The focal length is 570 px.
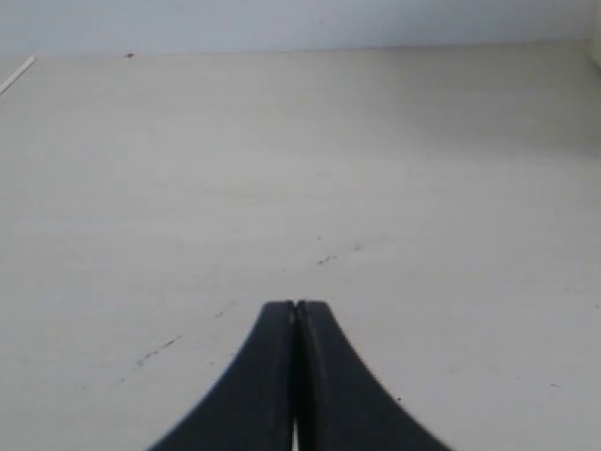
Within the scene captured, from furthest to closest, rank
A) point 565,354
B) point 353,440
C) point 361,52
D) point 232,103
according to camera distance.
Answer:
1. point 361,52
2. point 232,103
3. point 565,354
4. point 353,440

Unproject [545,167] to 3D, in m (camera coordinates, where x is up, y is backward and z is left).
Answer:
(0.046, -0.453, -0.194)

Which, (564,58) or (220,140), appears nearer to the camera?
(220,140)

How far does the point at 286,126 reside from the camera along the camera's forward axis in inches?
20.70

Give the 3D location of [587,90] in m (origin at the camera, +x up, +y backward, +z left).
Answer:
(0.131, -0.549, -0.277)

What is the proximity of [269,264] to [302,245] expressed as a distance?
0.096ft

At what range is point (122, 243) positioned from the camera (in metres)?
0.41

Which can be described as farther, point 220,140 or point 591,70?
point 591,70

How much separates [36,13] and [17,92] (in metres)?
0.10

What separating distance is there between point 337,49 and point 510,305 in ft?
1.34

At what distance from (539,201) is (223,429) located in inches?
15.64

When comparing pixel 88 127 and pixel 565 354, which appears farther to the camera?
pixel 88 127

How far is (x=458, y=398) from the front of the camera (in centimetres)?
30.0

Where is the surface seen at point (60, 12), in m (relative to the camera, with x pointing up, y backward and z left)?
(0.243, -0.637, 0.274)

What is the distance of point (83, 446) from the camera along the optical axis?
290 millimetres

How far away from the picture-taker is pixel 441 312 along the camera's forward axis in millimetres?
345

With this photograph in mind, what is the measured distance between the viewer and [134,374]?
322 mm

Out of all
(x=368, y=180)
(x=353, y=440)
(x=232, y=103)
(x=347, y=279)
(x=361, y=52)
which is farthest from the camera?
(x=361, y=52)

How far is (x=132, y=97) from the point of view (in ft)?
1.93

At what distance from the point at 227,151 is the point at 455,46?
316 mm

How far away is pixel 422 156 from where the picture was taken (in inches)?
18.70

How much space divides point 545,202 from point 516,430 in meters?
0.19

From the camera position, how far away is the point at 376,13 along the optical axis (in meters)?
0.63
